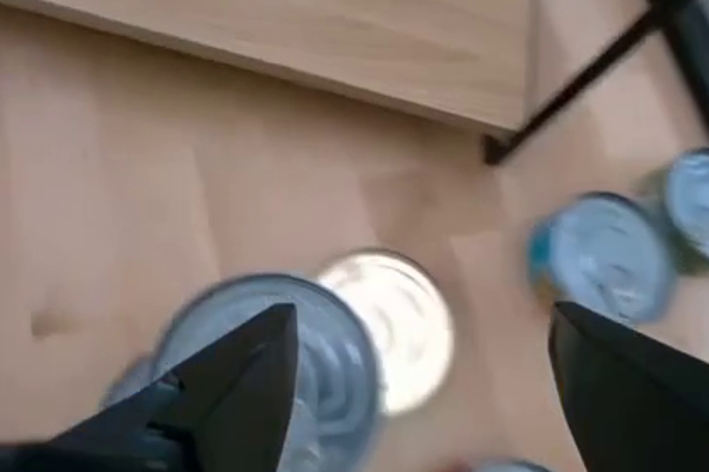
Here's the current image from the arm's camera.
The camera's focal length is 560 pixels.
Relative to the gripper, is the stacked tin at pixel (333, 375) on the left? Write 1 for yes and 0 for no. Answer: 1
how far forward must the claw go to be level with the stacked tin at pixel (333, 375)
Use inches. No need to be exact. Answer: Approx. 3 inches
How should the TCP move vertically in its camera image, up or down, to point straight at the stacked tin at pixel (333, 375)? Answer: Down
